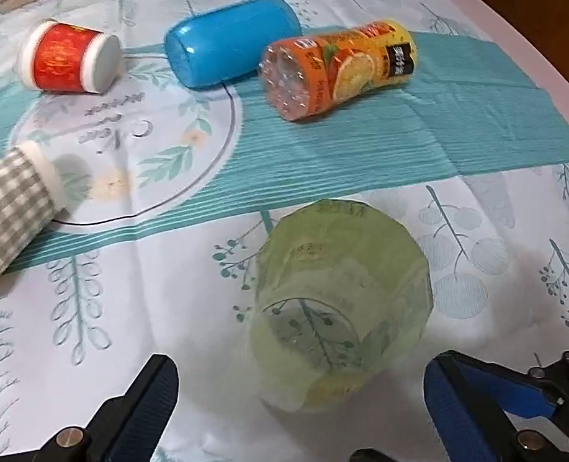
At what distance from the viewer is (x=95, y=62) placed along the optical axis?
25.9 centimetres

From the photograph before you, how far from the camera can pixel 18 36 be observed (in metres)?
0.35

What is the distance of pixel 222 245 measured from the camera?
0.756 ft

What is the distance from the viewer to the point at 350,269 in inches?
4.44

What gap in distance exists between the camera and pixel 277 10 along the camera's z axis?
28.4 cm

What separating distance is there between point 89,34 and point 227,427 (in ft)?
1.01

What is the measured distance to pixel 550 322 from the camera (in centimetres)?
22.6

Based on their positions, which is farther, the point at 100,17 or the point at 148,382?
the point at 100,17

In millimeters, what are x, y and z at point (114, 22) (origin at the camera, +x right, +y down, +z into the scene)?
(-196, -246, 363)

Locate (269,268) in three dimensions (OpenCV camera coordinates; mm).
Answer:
(-4, 11, 110)

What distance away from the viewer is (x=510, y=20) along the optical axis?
63.01 inches

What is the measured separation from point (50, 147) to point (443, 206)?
30.8 centimetres

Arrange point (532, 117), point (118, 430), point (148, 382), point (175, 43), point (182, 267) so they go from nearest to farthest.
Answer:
point (118, 430) → point (148, 382) → point (182, 267) → point (175, 43) → point (532, 117)

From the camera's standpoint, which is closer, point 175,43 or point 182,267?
point 182,267

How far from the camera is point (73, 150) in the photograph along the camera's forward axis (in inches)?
10.16

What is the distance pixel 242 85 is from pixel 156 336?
0.22 m

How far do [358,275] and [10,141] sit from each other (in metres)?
0.31

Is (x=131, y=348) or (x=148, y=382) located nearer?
(x=148, y=382)

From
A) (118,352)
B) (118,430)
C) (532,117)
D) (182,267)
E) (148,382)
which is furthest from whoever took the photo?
(532,117)

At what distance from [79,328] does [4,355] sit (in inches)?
2.24

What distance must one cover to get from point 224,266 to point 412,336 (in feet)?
0.46

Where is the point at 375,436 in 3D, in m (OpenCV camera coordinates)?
(0.049, 0.110, 0.179)

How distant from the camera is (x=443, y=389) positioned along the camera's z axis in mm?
95
